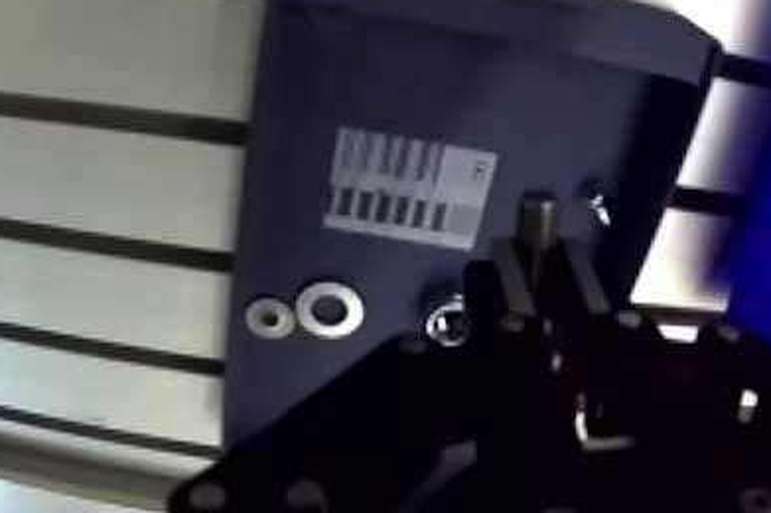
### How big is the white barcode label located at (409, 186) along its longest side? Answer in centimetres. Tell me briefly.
About 5.1 cm, I think.

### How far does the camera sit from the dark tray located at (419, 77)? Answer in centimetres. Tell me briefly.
Estimated at 22.4 cm.

